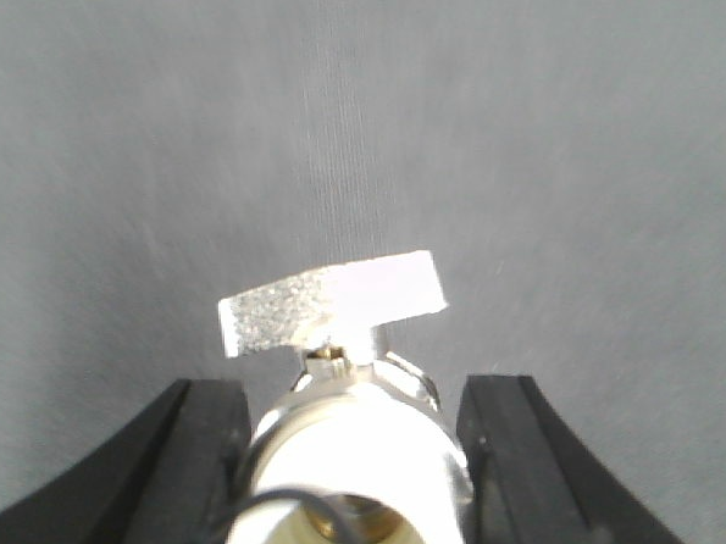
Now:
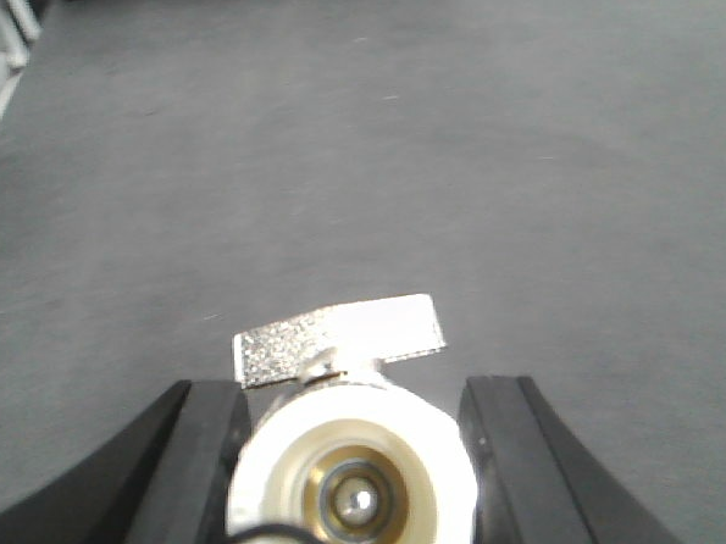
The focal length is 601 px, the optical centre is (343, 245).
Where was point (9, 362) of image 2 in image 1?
out of view
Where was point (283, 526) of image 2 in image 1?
moved
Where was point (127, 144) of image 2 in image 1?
out of view
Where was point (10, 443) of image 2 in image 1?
out of view
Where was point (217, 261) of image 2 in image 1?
[111, 31]
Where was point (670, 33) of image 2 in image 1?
out of view
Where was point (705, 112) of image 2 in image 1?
out of view
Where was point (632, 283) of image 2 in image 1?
[680, 59]
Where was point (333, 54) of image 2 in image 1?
out of view
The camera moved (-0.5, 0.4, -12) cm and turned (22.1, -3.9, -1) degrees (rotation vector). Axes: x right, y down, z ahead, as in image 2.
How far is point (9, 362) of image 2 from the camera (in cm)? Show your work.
In image 1: out of view, so can't triangulate
Estimated depth ≈ 46.3 cm
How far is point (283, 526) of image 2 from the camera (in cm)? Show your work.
In image 1: it moved, so can't triangulate
Estimated depth ≈ 10.1 cm
